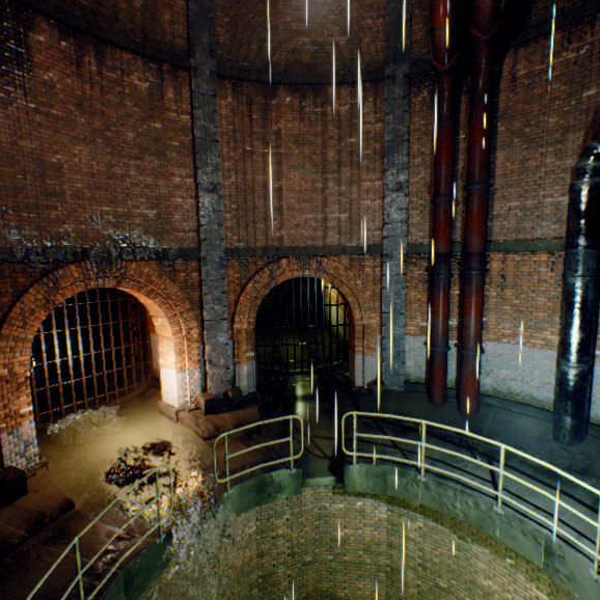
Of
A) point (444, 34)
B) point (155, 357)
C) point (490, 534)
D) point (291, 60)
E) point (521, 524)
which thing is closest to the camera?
point (521, 524)

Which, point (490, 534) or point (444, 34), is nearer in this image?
point (490, 534)

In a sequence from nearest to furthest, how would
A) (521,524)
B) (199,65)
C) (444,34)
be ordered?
(521,524)
(444,34)
(199,65)

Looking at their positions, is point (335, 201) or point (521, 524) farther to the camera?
point (335, 201)

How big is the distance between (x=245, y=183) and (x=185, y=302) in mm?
3896

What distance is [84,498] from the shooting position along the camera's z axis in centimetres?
665

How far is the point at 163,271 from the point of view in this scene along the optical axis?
29.3ft

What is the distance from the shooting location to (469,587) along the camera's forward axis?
23.5 feet

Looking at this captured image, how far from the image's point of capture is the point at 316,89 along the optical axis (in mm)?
9758

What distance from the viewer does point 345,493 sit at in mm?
8011

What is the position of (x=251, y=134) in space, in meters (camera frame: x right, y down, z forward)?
(-1.41, -4.86, 9.64)

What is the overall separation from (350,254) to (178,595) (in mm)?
8952

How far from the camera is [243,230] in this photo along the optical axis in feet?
32.5

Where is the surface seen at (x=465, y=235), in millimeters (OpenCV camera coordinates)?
(4346, -1712, 8709)

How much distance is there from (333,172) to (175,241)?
200 inches

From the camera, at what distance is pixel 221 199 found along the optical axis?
937 centimetres

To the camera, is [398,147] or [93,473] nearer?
[93,473]

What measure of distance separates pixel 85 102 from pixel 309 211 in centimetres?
611

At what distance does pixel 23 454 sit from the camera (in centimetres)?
673

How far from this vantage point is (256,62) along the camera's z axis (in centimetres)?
940

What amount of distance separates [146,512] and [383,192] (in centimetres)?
984

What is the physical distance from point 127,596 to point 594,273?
412 inches

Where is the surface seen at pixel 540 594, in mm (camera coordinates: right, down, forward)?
(4346, 5311, 6120)
